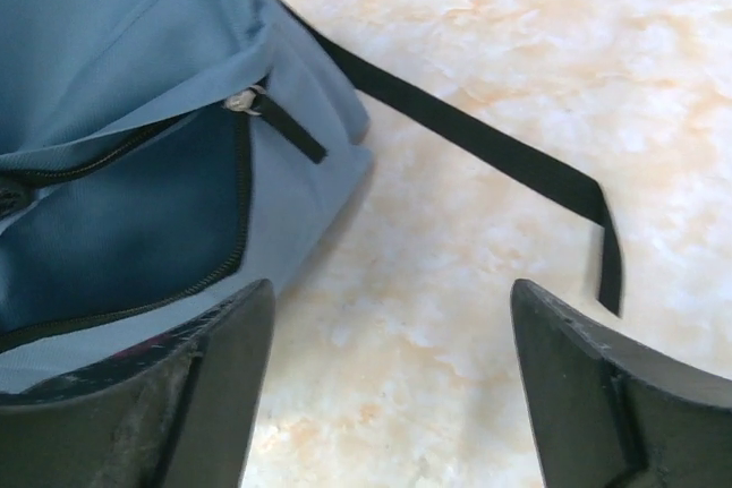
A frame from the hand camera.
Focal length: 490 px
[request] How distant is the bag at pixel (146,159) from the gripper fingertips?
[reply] 0.12 m.
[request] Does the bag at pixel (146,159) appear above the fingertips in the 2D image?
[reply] Yes.
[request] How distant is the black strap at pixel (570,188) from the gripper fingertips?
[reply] 0.22 m.
